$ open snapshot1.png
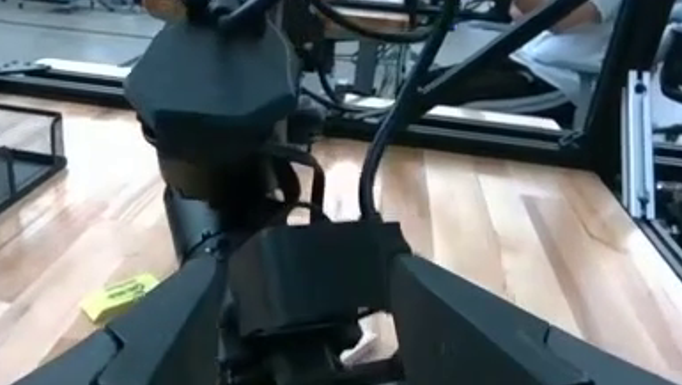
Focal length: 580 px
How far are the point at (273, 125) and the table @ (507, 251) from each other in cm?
It comes to 32.0 cm.
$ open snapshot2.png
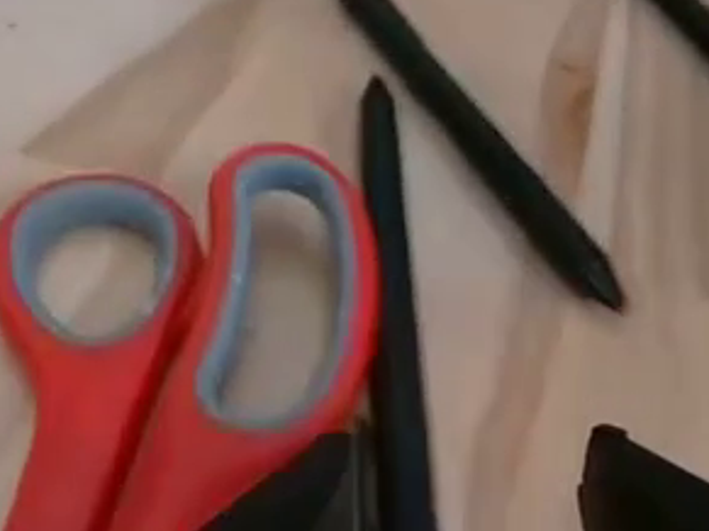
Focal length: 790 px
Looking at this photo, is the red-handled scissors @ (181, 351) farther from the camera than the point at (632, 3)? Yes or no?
No.
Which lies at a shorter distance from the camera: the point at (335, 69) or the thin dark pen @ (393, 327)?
That's the thin dark pen @ (393, 327).
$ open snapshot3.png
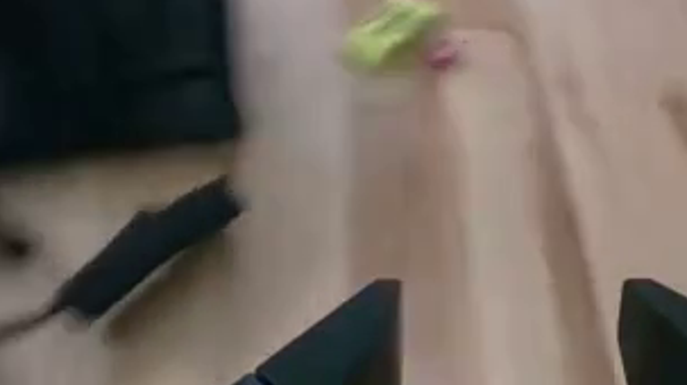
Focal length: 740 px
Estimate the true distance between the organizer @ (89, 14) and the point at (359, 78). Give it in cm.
Just about 11.3 cm.
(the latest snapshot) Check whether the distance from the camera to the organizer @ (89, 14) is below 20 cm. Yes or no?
No.
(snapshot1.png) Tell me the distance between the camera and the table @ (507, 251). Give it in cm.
That's 47.5 cm.
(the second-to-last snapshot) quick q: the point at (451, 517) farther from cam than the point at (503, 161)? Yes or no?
No.
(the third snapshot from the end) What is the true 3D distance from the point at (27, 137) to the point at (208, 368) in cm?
roughly 56.5 cm
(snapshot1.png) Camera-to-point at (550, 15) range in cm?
59.6 cm from the camera.
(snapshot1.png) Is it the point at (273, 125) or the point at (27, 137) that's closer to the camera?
The point at (273, 125) is closest.
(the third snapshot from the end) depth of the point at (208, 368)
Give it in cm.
About 8.7 cm.
